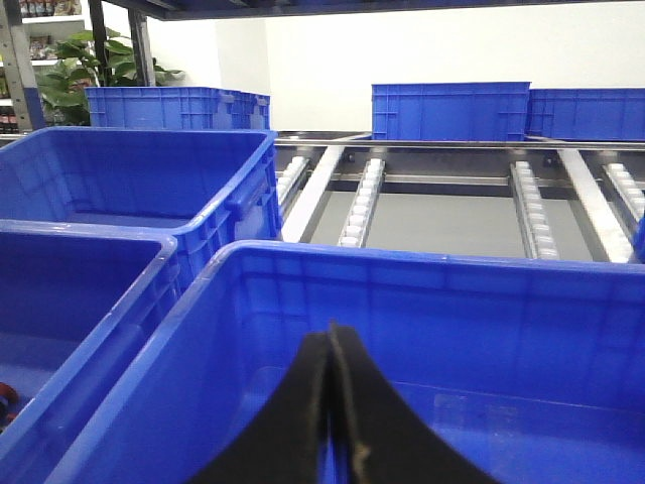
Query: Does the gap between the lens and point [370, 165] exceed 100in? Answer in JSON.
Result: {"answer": false}
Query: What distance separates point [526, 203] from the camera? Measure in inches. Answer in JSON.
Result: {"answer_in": 35.1}
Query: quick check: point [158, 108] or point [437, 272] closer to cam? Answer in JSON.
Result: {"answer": "point [437, 272]"}
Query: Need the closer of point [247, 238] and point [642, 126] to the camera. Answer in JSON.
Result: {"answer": "point [247, 238]"}
